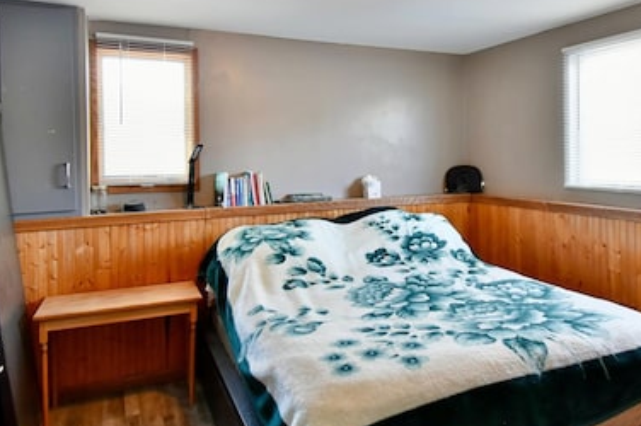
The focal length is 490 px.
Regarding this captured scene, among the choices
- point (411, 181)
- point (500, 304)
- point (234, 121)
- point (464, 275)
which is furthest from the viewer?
point (411, 181)

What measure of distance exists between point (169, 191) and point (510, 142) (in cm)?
270

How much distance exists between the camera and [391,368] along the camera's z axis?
5.74 feet

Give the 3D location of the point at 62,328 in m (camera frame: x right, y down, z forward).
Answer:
(-1.35, 0.59, 2.75)

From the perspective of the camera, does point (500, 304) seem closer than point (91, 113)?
Yes

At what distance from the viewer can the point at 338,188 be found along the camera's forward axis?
4.02m

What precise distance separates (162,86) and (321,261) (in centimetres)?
166

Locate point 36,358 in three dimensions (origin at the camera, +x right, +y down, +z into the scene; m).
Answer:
(-1.58, 0.80, 2.97)

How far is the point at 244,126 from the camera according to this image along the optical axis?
3.65 m

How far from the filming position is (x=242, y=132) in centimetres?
365

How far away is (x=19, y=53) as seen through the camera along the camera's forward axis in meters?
2.88

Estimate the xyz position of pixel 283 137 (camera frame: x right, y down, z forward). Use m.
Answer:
(-0.28, -0.60, 3.78)

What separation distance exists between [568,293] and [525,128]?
66.3 inches

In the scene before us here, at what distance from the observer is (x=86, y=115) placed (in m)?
3.06

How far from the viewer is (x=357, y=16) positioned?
125 inches

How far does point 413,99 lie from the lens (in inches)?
167

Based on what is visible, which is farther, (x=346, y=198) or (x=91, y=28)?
(x=346, y=198)

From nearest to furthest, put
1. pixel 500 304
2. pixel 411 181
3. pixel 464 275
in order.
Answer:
1. pixel 500 304
2. pixel 464 275
3. pixel 411 181

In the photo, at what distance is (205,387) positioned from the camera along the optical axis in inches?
120

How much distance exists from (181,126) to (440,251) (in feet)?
6.53

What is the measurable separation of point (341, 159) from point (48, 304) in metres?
2.22

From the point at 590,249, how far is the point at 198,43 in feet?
9.98

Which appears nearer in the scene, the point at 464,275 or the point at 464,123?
the point at 464,275
